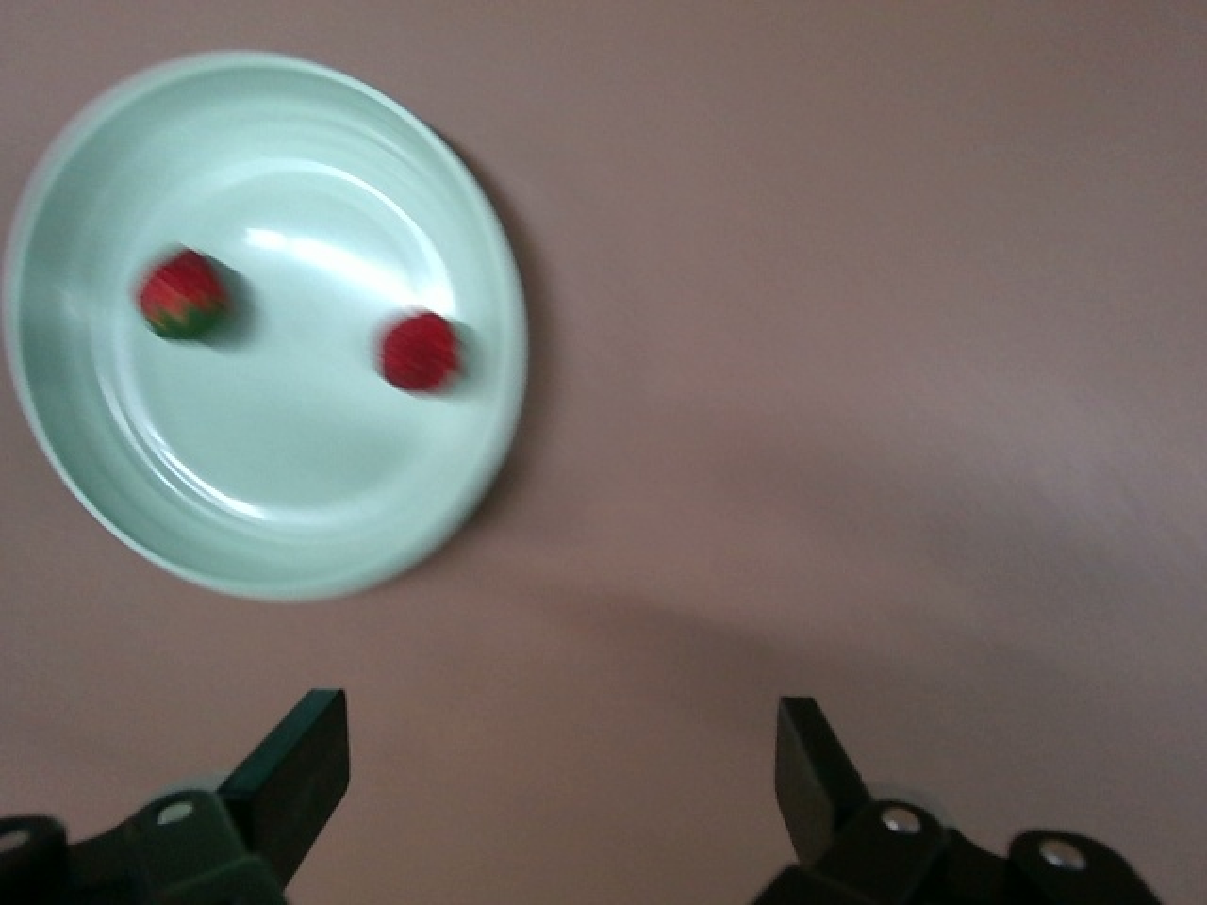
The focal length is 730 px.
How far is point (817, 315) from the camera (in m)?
0.276
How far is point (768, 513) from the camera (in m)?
0.288
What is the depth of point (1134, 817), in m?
0.292
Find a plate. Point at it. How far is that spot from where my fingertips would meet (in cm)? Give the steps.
Where the fingertips would meet: pixel (563, 736), depth ≈ 16.4 cm
Plate: pixel (114, 511), depth ≈ 28.8 cm
Forward = object depth − fingertip depth = 28.8 − 16.4 = 12.4 cm
Right of the fingertips ≈ -18.7 cm
Down from the fingertips ≈ -4.2 cm
Distance = √(forward² + right² + down²) = √(12.4² + (-18.7)² + (-4.2)²) = 22.8 cm
